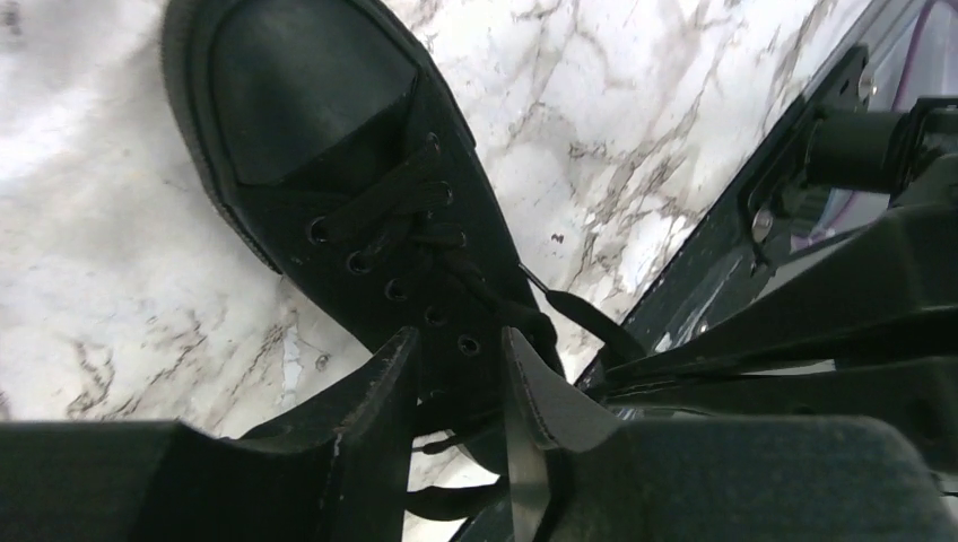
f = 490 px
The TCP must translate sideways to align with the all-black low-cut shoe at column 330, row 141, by 35 mm to the left.
